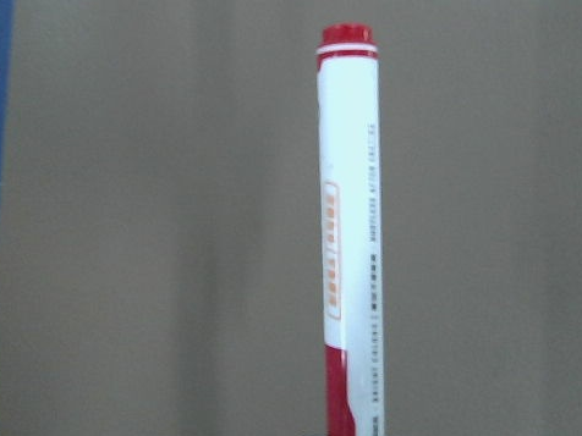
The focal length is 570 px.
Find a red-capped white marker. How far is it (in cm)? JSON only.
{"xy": [347, 89], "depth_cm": 12.5}
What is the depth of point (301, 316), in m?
0.248
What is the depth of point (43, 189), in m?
0.253
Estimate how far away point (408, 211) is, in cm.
25.4
